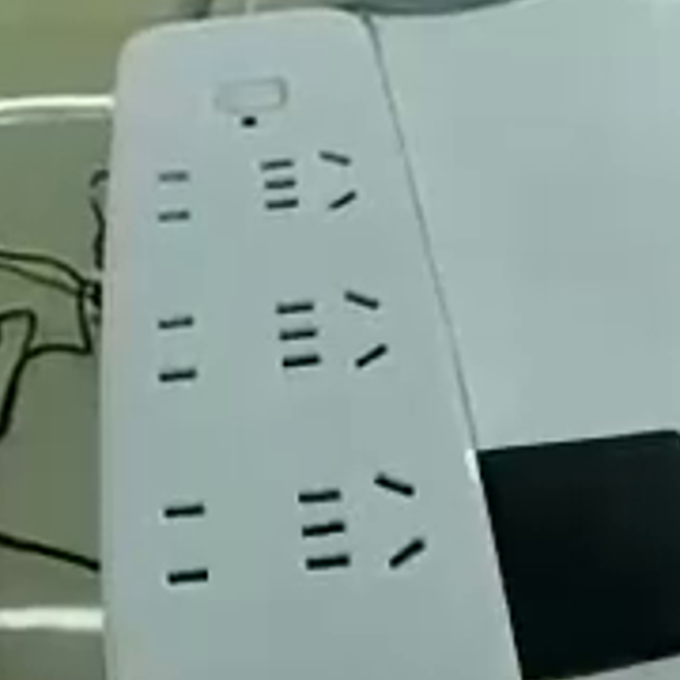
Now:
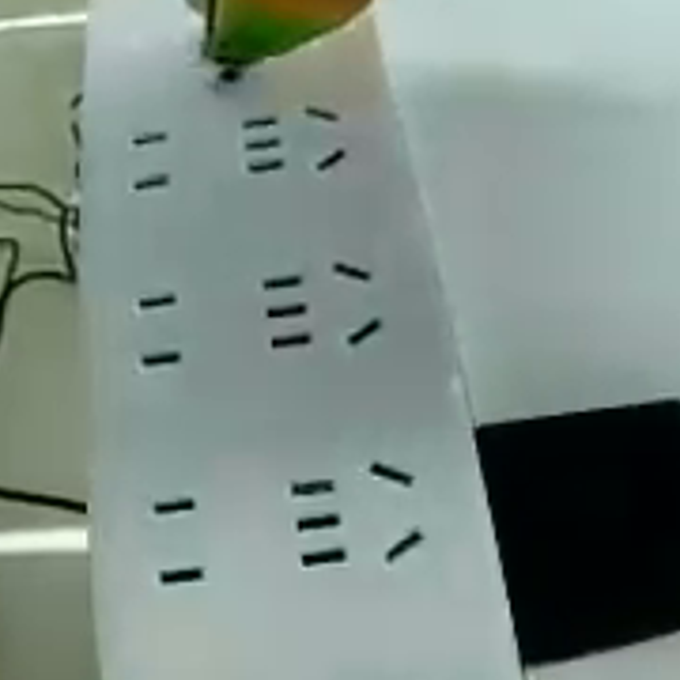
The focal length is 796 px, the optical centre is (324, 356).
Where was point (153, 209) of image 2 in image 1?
[174, 240]
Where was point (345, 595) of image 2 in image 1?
[348, 599]
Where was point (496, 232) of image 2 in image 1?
[500, 273]
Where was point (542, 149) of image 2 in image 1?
[545, 199]
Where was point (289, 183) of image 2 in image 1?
[303, 219]
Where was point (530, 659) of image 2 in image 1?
[530, 674]
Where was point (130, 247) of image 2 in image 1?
[151, 274]
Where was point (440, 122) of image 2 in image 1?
[448, 172]
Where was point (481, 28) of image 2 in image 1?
[489, 88]
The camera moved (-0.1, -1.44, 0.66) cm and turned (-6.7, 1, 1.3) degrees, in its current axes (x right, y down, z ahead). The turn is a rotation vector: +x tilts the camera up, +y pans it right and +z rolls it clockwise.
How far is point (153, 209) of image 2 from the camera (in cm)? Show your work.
Match in image 1: (174, 240)
Lens distortion: small
Corrected for the turn = (174, 240) rotated by (6.7, -1, -1.3) degrees = (152, 146)
Shift in y = 146 − 209 = -63 px
Pixels from centre = 146 − 356 = -210 px
Depth = (focal length × move down − pixels from centre × move ahead) ÷ shift = (796 × (-1.44) − (-210) × 0.66) ÷ (-63) = (-1146.24 − (-138.6)) ÷ (-63) = -1007.64 ÷ (-63) = 16.0 cm
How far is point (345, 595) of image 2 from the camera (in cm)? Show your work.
Match in image 1: (348, 599)
Lens distortion: too large to triangulate
Depth by eye ≈ 13.3 cm
